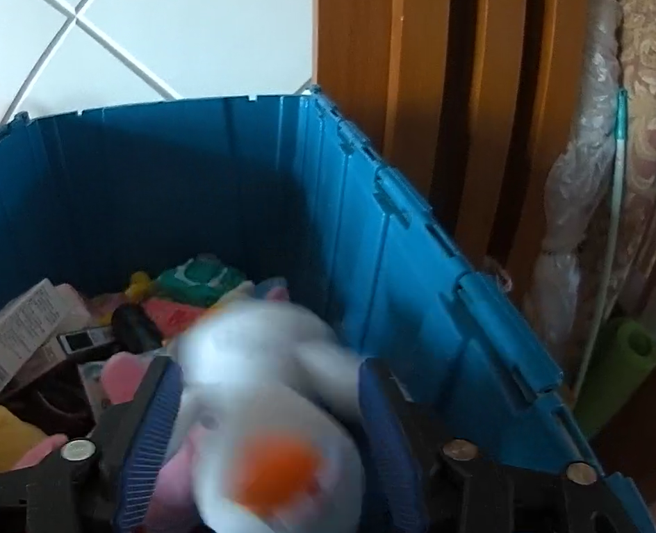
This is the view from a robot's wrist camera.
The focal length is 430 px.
### Please verify whether the lens is less than 10 cm from the spot at pixel (60,308).
No.

### So how far away from us is the spot at pixel (52,219) in this picture (cm)? Reply in plain English.
Around 48.0 cm.

### Along the viewing direction, how far away is the spot at pixel (93,242) (cm)? Reply in plain English.
Estimated at 53.7 cm.

### What is the distance between the camera and the green roll @ (618,371) (cm)? Reply in plain English.
Around 85.2 cm.

### Let me know the depth of the deep blue bin @ (140,183). I need it in cm. Reply in plain English.
The deep blue bin @ (140,183) sits about 51.6 cm away.

### Does the spot at pixel (509,442) sit beyond the 30 cm mark from the camera?
No.

